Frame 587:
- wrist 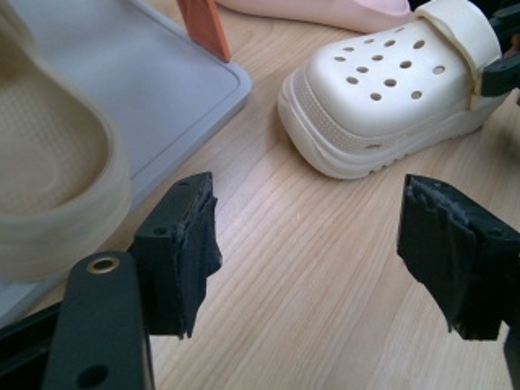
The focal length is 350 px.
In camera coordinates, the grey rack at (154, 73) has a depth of 0.258 metres.
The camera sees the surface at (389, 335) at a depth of 0.217 metres.
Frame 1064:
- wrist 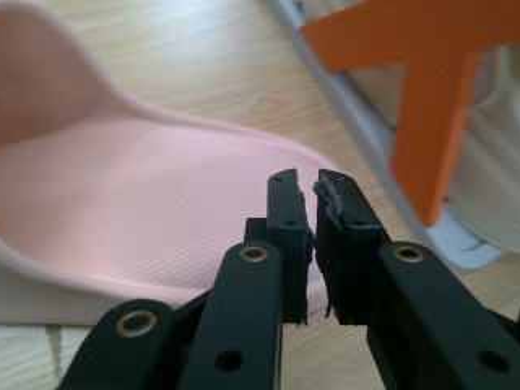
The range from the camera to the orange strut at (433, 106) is 0.155 metres.
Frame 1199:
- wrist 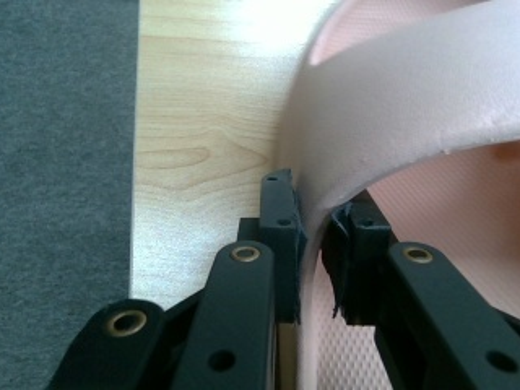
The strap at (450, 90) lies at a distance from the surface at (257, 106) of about 0.098 metres.
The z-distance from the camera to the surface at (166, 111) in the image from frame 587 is 0.245 metres.
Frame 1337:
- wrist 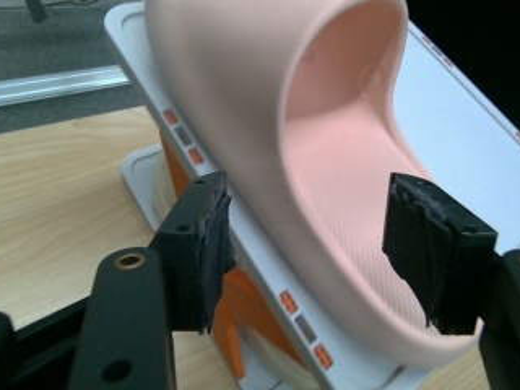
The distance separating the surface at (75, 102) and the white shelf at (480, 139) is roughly 1.179 metres.
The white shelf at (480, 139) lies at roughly 0.249 metres from the camera.
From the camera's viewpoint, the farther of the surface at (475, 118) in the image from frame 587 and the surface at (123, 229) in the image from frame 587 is the surface at (475, 118) in the image from frame 587.
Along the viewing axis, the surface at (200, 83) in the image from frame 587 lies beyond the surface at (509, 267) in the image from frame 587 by 0.196 metres.
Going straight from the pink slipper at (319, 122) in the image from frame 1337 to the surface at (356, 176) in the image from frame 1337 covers 0.036 metres.
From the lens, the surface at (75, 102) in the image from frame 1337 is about 1.132 metres away.
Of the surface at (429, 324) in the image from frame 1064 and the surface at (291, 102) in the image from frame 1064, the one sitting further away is the surface at (291, 102) in the image from frame 1064.
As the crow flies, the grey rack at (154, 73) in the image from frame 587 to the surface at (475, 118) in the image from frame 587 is 0.283 metres.
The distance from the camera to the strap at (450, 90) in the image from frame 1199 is 0.081 metres.
